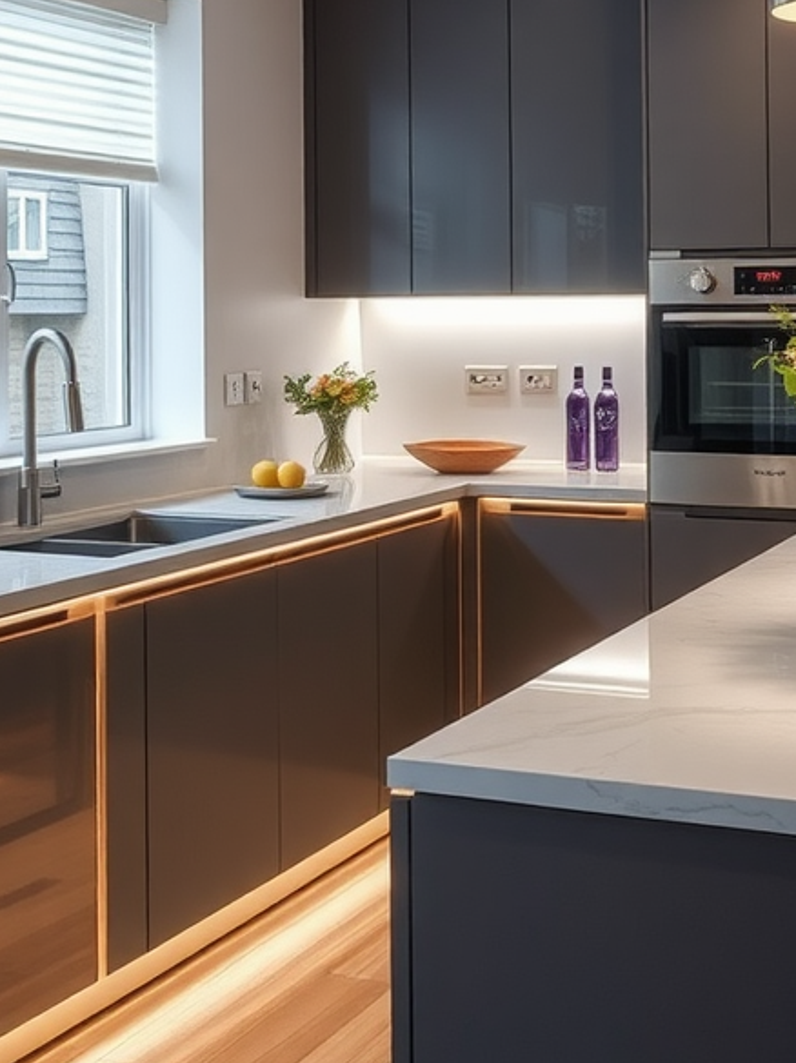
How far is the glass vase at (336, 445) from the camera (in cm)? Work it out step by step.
Endpoints: (330, 414), (333, 478)
Real size: about 17.9 cm
Size in pixels = sqrt((333 - 330)^2 + (478 - 414)^2) = 64 px
Focal length: about 1750 px
Distance from the camera = focal length * real size / size in pixels = 1750 * 17.9 / 64 = 489.5 cm
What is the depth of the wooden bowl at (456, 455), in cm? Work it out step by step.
Endpoints: (405, 451), (523, 451)
Real size: about 33.9 cm
Size in pixels = 523 - 405 = 118 px
Distance from the camera = focal length * real size / size in pixels = 1750 * 33.9 / 118 = 502.8 cm
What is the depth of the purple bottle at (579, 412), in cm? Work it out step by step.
Endpoints: (576, 365), (579, 471)
Real size: about 31.2 cm
Size in pixels = sqrt((579 - 576)^2 + (471 - 365)^2) = 106 px
Distance from the camera = focal length * real size / size in pixels = 1750 * 31.2 / 106 = 515.1 cm
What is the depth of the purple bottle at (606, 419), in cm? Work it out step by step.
Endpoints: (606, 365), (606, 472)
Real size: about 31.4 cm
Size in pixels = 472 - 365 = 107 px
Distance from the camera = focal length * real size / size in pixels = 1750 * 31.4 / 107 = 513.6 cm
